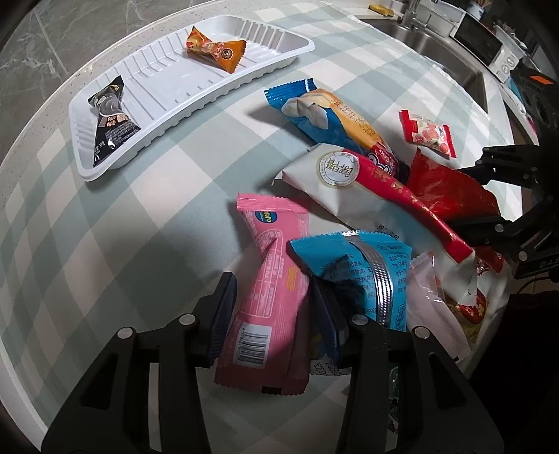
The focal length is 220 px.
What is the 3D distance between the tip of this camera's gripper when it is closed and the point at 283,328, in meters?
0.042

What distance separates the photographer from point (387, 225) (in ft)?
0.426

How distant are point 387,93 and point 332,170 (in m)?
0.181

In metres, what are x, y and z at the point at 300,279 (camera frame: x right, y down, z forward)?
(0.013, 0.026, 0.103)

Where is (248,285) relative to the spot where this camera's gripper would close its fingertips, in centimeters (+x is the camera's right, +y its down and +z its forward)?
(-1.5, 0.2, 0.1)

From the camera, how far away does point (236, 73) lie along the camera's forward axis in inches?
6.02

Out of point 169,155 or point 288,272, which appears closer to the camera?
point 288,272

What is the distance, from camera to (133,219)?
0.141 meters

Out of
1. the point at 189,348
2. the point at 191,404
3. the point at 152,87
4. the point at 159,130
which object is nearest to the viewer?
the point at 191,404

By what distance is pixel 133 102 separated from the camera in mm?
181

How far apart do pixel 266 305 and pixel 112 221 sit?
0.140m

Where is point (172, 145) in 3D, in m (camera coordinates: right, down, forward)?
(-0.086, -0.069, 0.161)

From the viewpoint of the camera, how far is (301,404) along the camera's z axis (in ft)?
0.354

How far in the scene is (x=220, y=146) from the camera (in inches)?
6.37

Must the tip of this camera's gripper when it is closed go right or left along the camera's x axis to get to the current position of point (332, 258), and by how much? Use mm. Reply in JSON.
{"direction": "right", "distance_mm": 27}

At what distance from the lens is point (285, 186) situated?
153mm

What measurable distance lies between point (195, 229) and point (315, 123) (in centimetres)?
11.4

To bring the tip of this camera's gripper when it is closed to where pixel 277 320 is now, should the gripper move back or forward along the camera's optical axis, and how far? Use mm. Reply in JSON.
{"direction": "back", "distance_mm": 39}

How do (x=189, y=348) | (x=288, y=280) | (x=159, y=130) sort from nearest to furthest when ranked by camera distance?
1. (x=189, y=348)
2. (x=288, y=280)
3. (x=159, y=130)

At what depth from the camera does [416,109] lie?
0.194 meters

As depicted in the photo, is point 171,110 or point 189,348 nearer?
point 189,348

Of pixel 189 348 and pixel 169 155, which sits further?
pixel 169 155

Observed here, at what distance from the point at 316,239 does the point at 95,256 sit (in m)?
0.167

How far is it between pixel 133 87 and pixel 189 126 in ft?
0.455

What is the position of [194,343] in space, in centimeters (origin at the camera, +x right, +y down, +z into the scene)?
(-2.8, 4.1, 6.5)

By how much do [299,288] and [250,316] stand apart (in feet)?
0.087

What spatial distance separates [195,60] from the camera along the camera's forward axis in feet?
0.672
